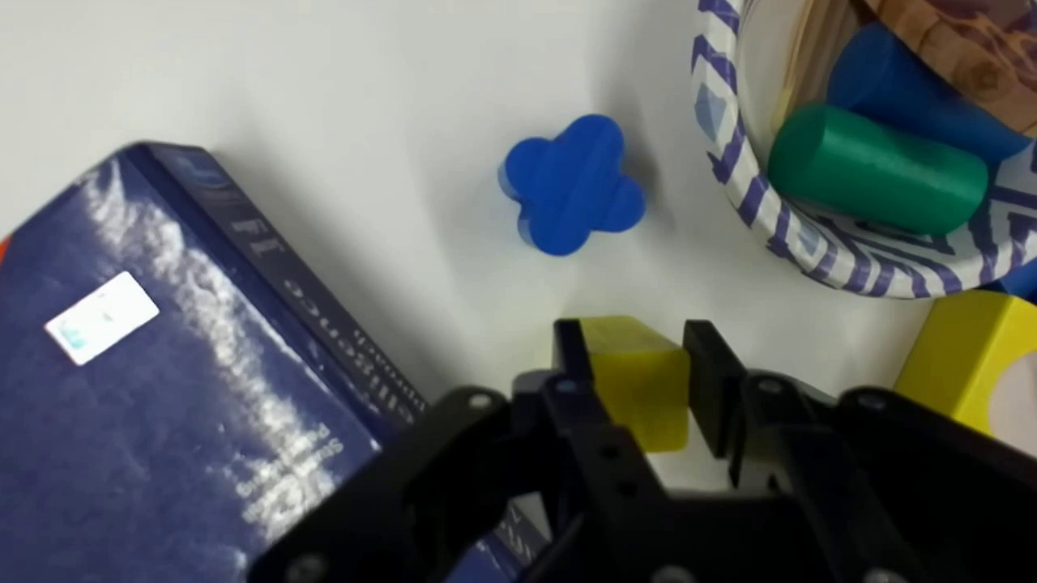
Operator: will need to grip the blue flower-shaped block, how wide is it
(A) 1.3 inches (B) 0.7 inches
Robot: A
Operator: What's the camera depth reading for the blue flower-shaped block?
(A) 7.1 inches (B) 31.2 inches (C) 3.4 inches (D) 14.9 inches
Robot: A
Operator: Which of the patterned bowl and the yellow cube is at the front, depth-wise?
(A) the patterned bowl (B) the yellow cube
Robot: B
